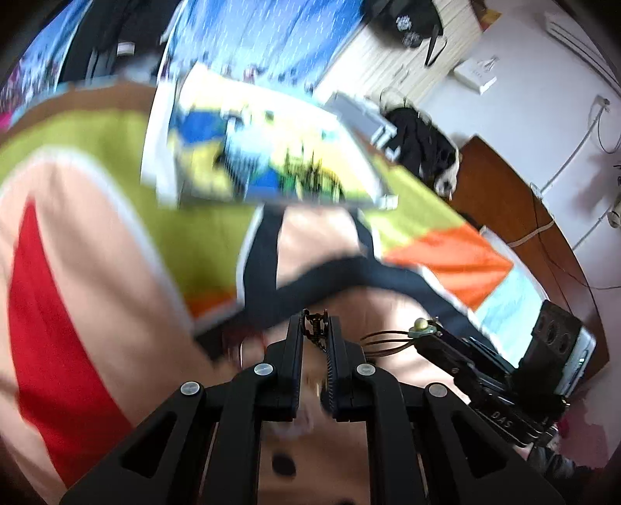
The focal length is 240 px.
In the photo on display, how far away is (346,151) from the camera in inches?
17.56

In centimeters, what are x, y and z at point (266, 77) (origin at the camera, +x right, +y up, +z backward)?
(-17.1, 68.9, -68.3)

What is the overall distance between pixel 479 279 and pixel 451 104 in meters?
1.292

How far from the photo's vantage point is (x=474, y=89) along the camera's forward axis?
89.7cm

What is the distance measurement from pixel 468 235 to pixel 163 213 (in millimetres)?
656

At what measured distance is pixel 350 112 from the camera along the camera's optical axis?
856mm

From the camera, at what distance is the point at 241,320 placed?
0.730 feet

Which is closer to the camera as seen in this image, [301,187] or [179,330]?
[179,330]

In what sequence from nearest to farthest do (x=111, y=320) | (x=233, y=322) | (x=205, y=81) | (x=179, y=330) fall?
(x=111, y=320) < (x=179, y=330) < (x=233, y=322) < (x=205, y=81)

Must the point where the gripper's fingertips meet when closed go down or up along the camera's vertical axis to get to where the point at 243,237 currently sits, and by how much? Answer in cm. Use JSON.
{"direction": "up", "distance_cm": 5.8}

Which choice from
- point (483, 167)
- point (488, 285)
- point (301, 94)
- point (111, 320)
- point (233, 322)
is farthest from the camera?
point (483, 167)

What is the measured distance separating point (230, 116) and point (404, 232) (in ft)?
1.184

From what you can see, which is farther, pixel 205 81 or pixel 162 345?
pixel 205 81

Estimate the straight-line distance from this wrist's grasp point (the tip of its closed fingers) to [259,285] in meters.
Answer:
0.119

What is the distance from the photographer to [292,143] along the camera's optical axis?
1.121 feet

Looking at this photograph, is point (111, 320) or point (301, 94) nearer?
point (111, 320)

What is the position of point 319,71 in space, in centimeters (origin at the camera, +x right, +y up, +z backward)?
(3.2, 77.9, -74.7)

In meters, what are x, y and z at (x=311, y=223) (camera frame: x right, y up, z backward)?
(-0.001, 0.049, -0.308)

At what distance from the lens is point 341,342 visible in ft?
0.327

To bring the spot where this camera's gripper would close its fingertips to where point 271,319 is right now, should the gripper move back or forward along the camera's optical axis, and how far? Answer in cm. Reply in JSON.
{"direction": "forward", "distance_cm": 10.8}

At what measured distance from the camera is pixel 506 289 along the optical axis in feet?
1.334

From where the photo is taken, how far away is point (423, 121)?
2.748ft

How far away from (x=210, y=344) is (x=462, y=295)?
43.3 cm

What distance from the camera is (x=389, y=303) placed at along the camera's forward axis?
33.5 cm

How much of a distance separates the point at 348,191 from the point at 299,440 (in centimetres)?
35.2

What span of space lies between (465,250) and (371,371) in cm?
52.0

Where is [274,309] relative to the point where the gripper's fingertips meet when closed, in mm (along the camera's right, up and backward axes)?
(-38, -15, -112)
